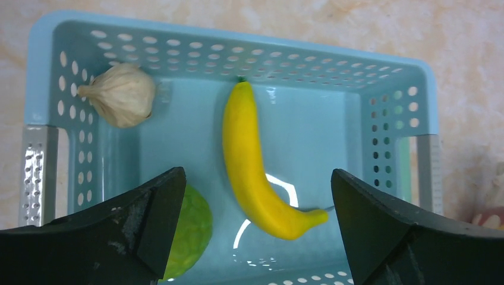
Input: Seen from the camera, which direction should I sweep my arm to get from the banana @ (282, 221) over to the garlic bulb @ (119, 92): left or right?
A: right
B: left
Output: B
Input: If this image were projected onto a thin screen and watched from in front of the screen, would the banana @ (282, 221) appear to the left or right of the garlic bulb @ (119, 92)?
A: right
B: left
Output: A
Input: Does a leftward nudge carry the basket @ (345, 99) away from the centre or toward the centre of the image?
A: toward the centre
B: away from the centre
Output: A
